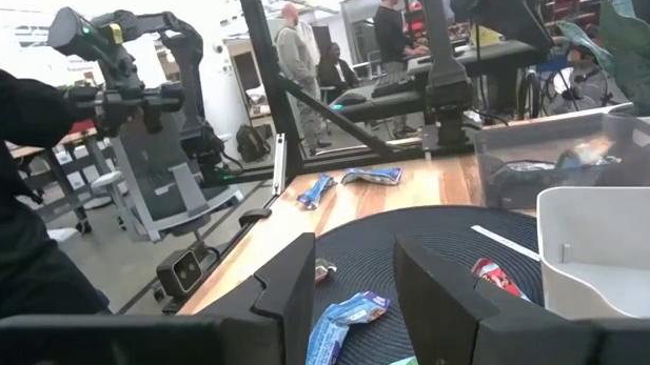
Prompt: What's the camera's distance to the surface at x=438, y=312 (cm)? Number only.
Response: 7.3

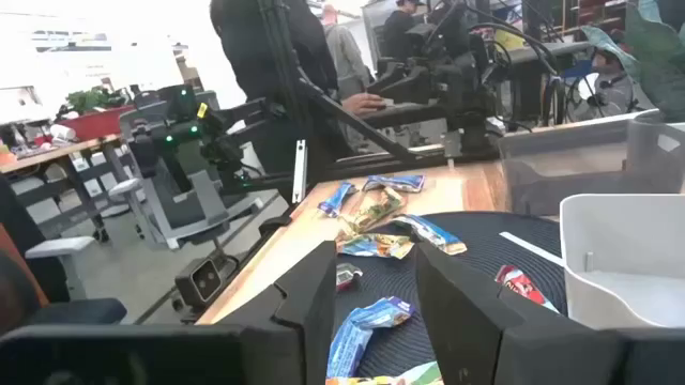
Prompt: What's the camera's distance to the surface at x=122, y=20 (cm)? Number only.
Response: 367.8

